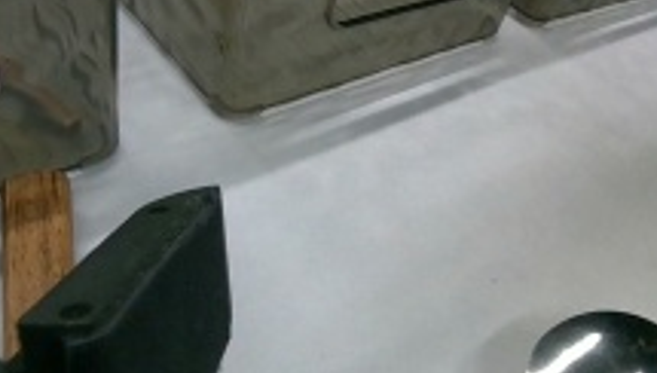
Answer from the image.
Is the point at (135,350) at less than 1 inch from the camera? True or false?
false
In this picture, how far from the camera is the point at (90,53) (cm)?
17.9 centimetres
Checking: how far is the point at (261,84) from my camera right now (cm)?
22.6 centimetres
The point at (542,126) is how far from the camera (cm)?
26.7 centimetres
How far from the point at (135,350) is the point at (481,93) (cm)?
22.6 centimetres
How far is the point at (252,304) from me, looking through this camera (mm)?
185 millimetres
